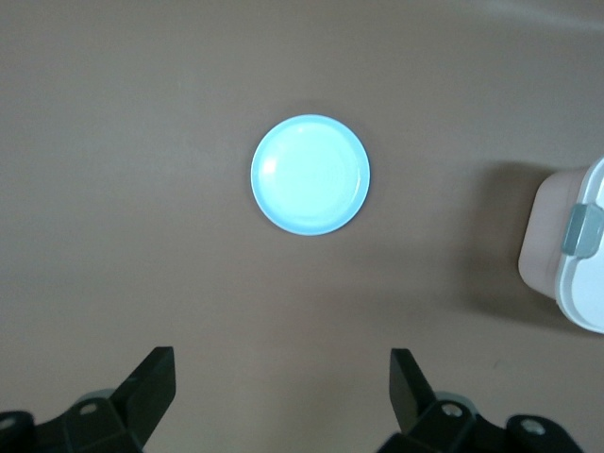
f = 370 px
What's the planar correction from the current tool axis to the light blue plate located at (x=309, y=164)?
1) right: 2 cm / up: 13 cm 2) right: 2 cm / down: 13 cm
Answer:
1
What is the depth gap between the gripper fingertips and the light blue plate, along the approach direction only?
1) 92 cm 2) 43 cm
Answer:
2
